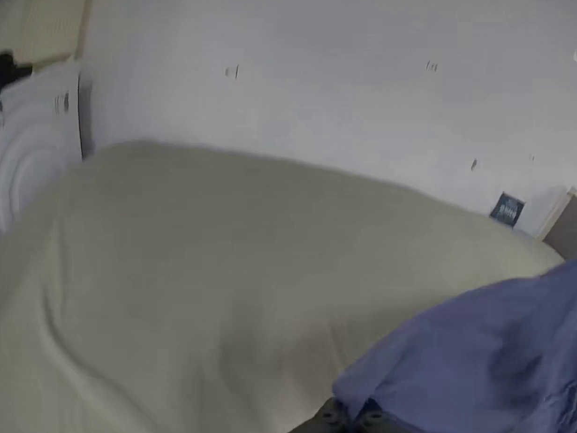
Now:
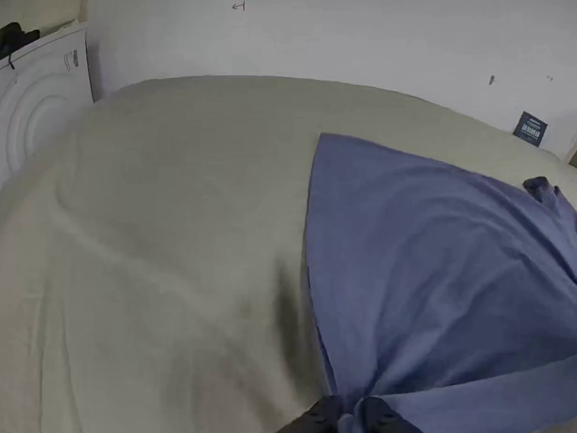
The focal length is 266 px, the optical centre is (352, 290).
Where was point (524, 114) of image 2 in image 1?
[503, 195]
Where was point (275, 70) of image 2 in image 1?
[262, 148]
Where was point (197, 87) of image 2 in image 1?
[183, 165]
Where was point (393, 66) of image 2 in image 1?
[378, 151]
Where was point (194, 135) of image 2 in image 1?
[179, 259]
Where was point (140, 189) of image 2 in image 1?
[132, 335]
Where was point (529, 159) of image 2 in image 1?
[504, 253]
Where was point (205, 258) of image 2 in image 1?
out of view
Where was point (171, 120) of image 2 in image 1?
[155, 226]
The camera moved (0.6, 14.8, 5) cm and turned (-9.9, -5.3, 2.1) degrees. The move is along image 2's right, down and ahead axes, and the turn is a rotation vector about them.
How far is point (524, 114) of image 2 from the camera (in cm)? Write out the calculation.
Match in image 1: (503, 195)
Lens distortion: too large to triangulate
Estimated depth ≈ 86.3 cm
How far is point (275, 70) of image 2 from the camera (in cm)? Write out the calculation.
Match in image 1: (262, 148)
Lens distortion: too large to triangulate
Estimated depth ≈ 71.6 cm
